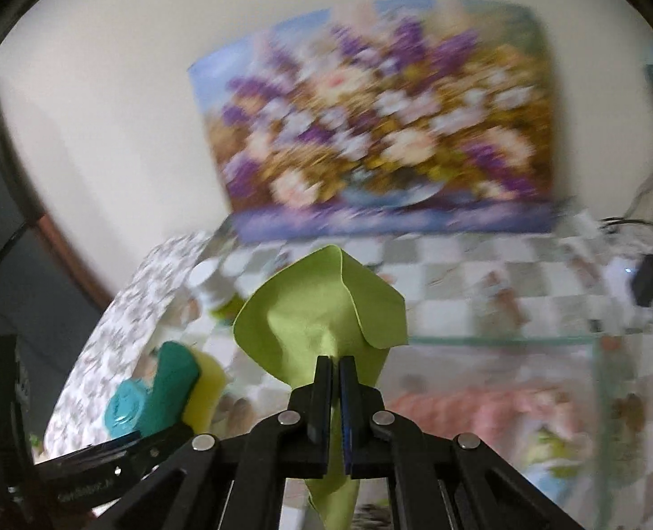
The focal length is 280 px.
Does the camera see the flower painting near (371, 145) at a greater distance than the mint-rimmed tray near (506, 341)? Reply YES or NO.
YES
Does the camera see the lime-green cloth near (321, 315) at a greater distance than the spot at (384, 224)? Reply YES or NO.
NO
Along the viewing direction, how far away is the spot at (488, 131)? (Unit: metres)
0.32 metres
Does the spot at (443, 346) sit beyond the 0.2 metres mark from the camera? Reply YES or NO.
YES
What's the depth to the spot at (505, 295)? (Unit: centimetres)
30 centimetres
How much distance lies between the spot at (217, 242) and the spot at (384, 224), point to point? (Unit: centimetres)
35 centimetres
